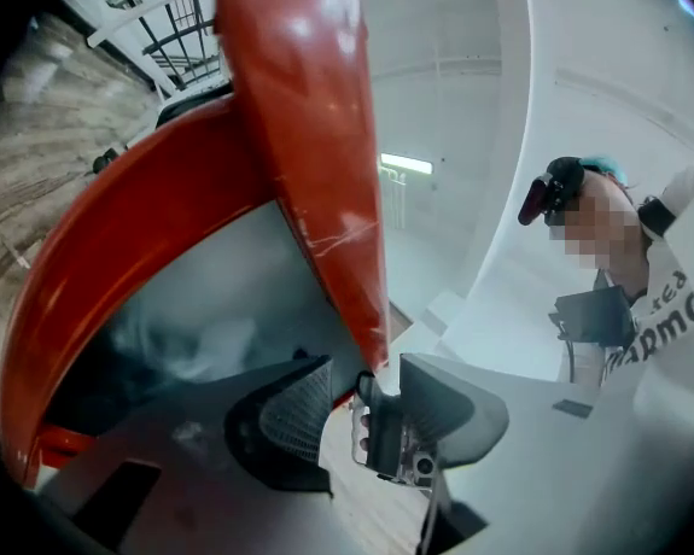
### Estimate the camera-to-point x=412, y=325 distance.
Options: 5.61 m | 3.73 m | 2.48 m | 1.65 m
2.48 m

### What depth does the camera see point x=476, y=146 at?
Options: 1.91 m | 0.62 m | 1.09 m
1.91 m

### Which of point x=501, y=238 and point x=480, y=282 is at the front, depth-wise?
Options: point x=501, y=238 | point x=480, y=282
point x=501, y=238

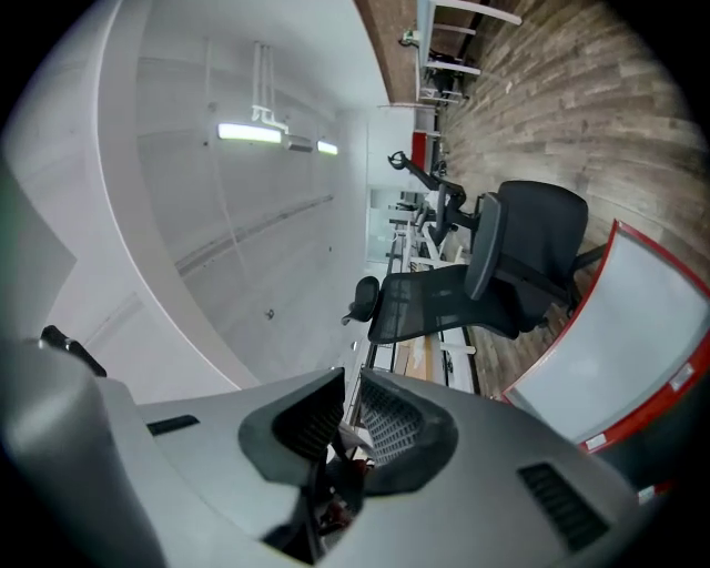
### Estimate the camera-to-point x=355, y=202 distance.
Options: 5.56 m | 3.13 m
5.56 m

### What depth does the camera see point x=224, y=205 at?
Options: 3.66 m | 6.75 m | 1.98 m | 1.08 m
1.98 m

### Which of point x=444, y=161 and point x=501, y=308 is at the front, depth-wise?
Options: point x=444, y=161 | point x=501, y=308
point x=501, y=308

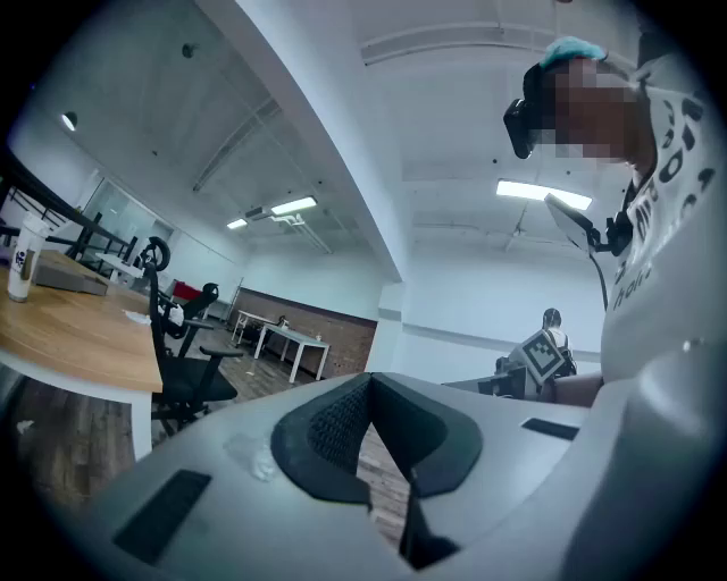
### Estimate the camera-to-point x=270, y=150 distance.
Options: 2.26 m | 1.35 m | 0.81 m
2.26 m

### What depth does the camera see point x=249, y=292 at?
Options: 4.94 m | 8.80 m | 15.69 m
4.94 m

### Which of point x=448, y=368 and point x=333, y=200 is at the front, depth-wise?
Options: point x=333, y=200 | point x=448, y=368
point x=448, y=368

